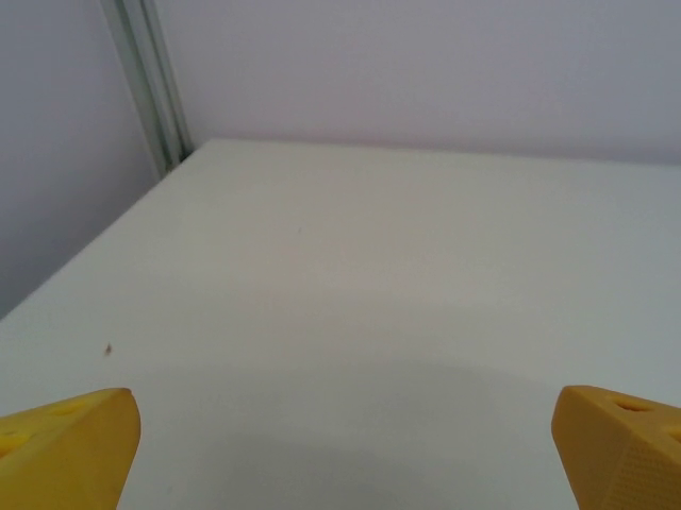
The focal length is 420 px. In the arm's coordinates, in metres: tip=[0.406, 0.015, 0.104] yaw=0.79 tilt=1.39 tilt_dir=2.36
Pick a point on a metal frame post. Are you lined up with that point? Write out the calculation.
Metal frame post: at (150, 90)
Spot straight below the gripper: below the picture
Gap right in the picture ≈ -0.191 m
Gap up in the picture ≈ 0.369 m
Picture right, in the arm's axes = (cos(yaw), sin(yaw)) = (cos(0.79), sin(0.79)) = (0.704, 0.710)
Picture up, in the arm's axes = (-sin(yaw), cos(yaw)) = (-0.710, 0.704)
Move = gap right × picture right + gap up × picture up = -0.191 × (0.704, 0.710) + 0.369 × (-0.710, 0.704) = (-0.396, 0.124) m
Goal = tip + move = (0.406, 0.015) + (-0.396, 0.124) = (0.010, 0.139) m
Distance to move = √((-0.396)² + 0.124²) = 0.415 m
Lined up (within 0.02 m)? 0.415 ≥ 0.02, so no
